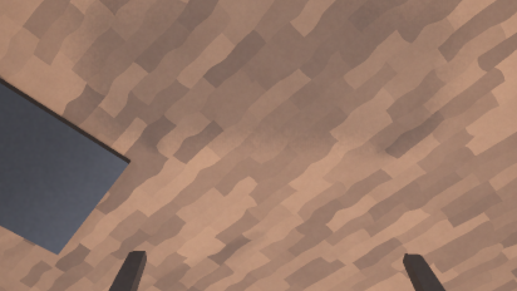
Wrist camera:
For the next grasp on the tile, shift left or shift right?
left
For the next grasp on pixel (x=58, y=154), shift left or shift right?
left
For the next grasp on pixel (x=251, y=127), shift left or shift right?
left
Homework: given the wrist camera view, must the robot's hand move up or down to point directly at the tile?
up
What's the remaining forward stroke to the tile?
55 mm
